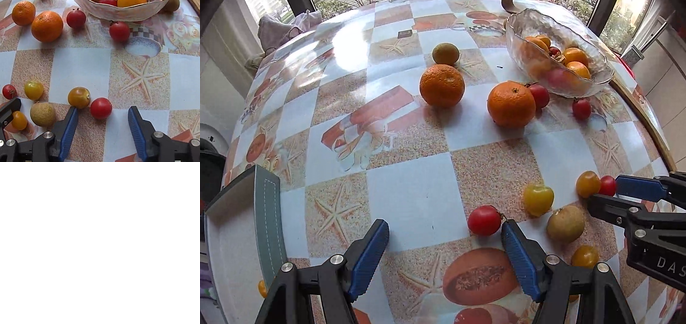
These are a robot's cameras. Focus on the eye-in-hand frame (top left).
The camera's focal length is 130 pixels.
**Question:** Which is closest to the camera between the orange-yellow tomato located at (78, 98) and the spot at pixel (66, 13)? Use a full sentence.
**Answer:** The nearer to the camera, of the orange-yellow tomato located at (78, 98) and the spot at pixel (66, 13), is the orange-yellow tomato located at (78, 98).

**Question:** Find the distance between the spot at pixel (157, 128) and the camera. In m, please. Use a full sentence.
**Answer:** The depth at the spot at pixel (157, 128) is 0.120 meters.

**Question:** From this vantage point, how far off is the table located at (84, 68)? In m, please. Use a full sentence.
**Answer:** In this image, the depth of the table located at (84, 68) is roughly 0.139 meters.

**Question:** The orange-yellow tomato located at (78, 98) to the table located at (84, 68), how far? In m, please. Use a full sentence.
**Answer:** The distance from the orange-yellow tomato located at (78, 98) to the table located at (84, 68) is 0.035 meters.

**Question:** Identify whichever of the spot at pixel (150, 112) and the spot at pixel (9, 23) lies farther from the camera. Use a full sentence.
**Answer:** Comparing the spot at pixel (9, 23) and the spot at pixel (150, 112), the more distant object is the spot at pixel (9, 23).

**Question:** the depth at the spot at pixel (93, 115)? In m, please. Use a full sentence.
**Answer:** The spot at pixel (93, 115) lies at roughly 0.118 meters from the camera.

